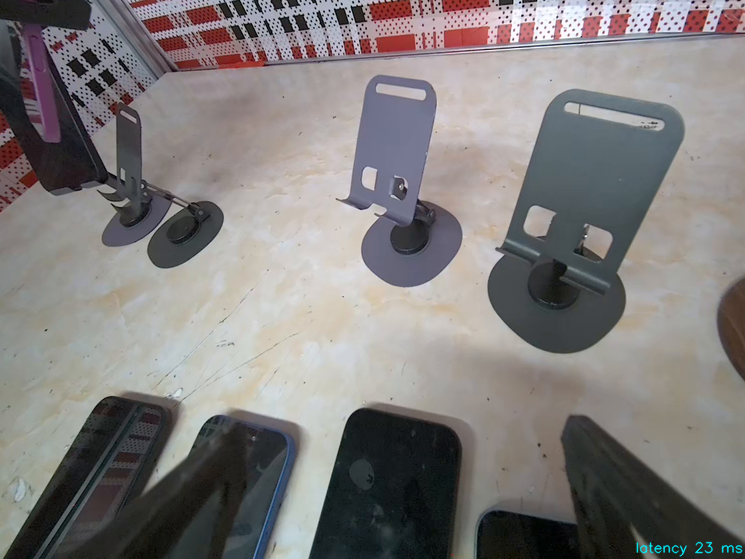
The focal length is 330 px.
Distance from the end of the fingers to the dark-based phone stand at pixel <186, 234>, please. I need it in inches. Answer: 13.5 in
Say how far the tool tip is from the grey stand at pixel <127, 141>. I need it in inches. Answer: 13.5 in
